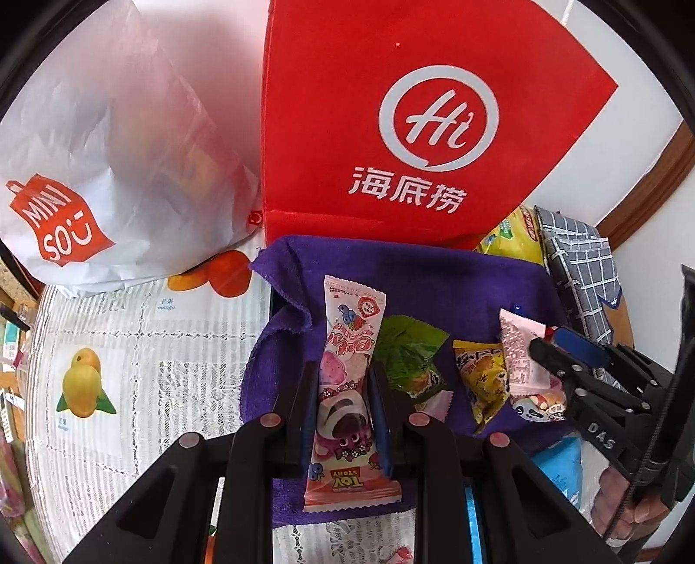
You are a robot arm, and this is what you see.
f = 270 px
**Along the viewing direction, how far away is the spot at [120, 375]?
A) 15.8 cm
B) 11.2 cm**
A

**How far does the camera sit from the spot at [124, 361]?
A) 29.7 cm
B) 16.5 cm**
B

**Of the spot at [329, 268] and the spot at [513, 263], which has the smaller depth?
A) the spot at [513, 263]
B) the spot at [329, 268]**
B

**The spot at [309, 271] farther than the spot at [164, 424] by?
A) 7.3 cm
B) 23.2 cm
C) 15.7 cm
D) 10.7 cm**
A

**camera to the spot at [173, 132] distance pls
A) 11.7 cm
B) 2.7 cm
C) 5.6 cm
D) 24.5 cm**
A

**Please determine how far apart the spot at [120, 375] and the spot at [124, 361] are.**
1.3 cm.

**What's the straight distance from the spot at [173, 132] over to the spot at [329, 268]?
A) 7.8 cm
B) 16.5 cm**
B

